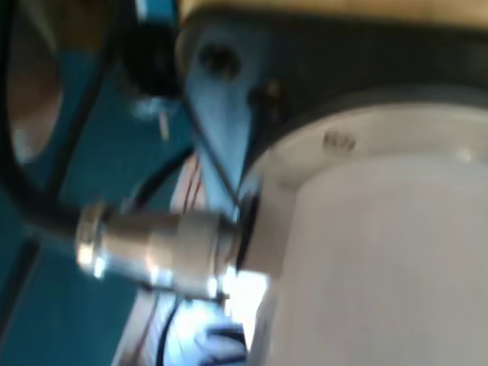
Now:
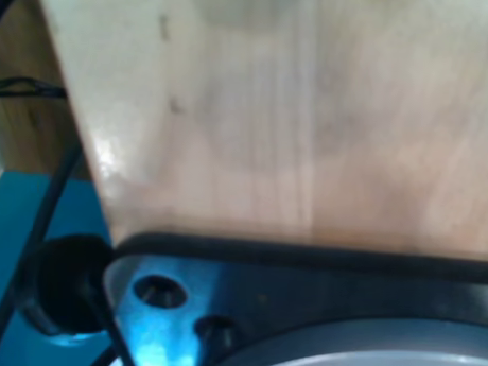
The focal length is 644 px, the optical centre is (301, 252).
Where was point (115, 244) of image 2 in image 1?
[182, 17]
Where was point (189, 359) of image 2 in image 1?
[243, 129]
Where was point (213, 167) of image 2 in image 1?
out of view
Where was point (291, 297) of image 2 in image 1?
[326, 65]
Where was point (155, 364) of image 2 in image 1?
[217, 132]
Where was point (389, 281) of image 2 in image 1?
[407, 47]
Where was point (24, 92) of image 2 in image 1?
out of view
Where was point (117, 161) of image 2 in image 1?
out of view
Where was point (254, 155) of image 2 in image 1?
out of view
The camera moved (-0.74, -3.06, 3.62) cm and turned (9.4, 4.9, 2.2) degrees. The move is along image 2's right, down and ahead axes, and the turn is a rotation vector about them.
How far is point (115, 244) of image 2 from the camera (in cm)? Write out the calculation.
Match in image 1: (182, 17)
Lens distortion: small
Corrected for the turn = (182, 17) rotated by (-9.4, -4.9, -2.2) degrees = (124, 133)
Shift in y = 133 − 244 = -111 px
Pixels from centre = 133 − 252 = -119 px
Depth = (focal length × move down − pixels from centre × move ahead) / shift = (644 × (-3.06) − (-119) × 3.62) / (-111) = (-1970.64 − (-430.78)) / (-111) = -1539.86 / (-111) = 13.9 cm
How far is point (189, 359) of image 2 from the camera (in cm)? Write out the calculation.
Match in image 1: (243, 129)
Lens distortion: small
Corrected for the turn = (243, 129) rotated by (-9.4, -4.9, -2.2) degrees = (186, 239)
Shift in y = 239 − 359 = -120 px
Pixels from centre = 239 − 252 = -13 px
Depth = (focal length × move down − pixels from centre × move ahead) / shift = (644 × (-3.06) − (-13) × 3.62) / (-120) = (-1970.64 − (-47.06)) / (-120) = -1923.58 / (-120) = 16.0 cm
